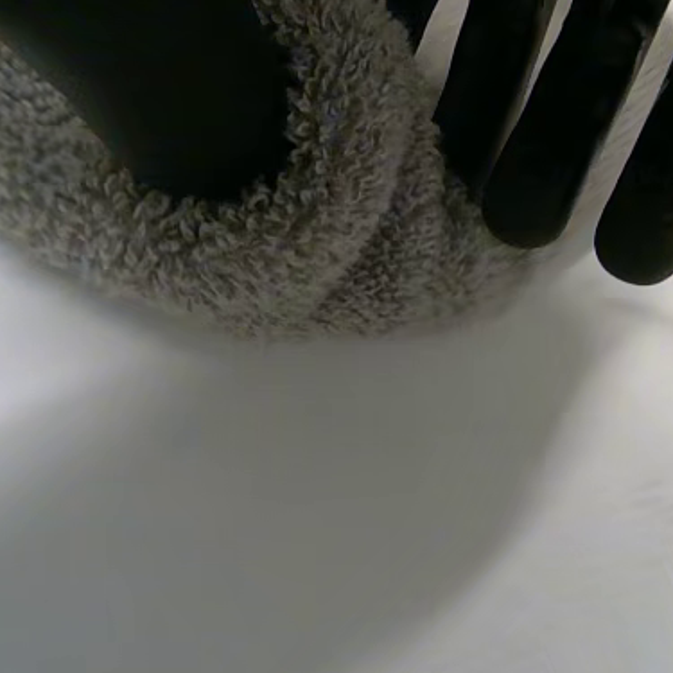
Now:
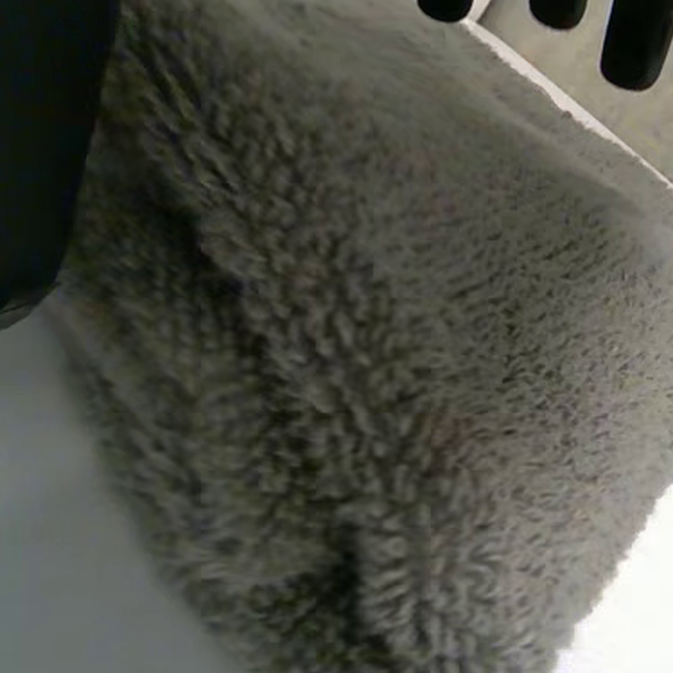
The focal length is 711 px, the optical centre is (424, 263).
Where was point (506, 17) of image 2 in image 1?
out of view
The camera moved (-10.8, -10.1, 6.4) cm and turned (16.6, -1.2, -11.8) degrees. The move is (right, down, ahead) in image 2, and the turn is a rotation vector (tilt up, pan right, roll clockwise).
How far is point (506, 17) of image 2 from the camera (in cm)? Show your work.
Same point in image 1: out of view, so can't triangulate
Depth by eye ≈ 88.5 cm
